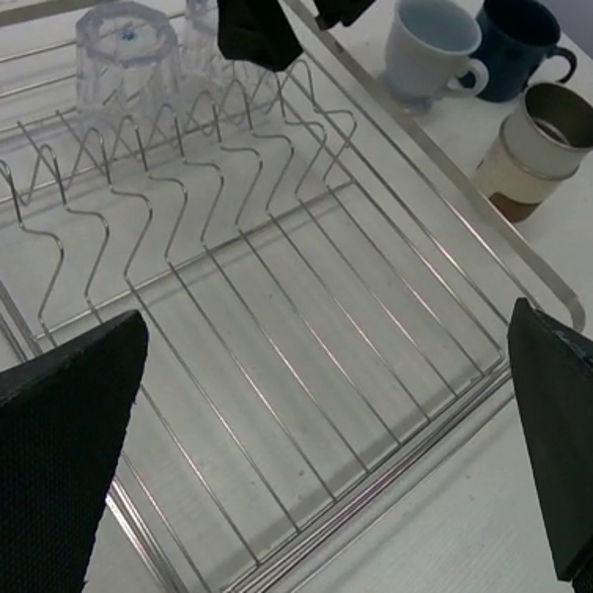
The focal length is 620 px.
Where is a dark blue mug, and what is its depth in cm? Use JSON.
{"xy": [519, 29], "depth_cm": 67.1}
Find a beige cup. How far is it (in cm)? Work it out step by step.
Pixel: (545, 165)
Endpoints: (503, 121), (566, 178)
Apparent span = √((566 - 503)² + (178 - 121)²) = 85 px
True span ≈ 7.3 cm
Depth = focal length × true span / apparent span = 620 × 7.3 / 85 = 53.2 cm
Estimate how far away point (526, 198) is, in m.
0.555
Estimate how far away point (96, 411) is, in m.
0.117
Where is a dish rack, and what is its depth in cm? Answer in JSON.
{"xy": [324, 280], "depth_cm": 49.8}
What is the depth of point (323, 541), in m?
0.386
